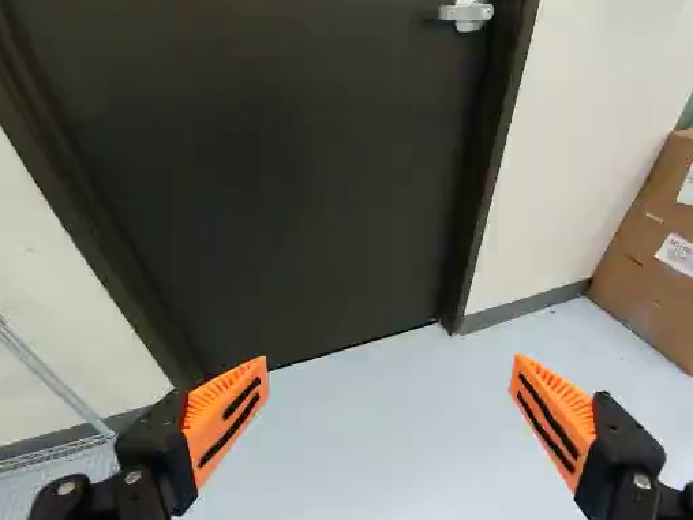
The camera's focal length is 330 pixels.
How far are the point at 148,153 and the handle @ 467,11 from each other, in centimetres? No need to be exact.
~70 centimeters

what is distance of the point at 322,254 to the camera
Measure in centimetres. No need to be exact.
~97 centimeters

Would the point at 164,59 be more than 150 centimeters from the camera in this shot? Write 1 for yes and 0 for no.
0

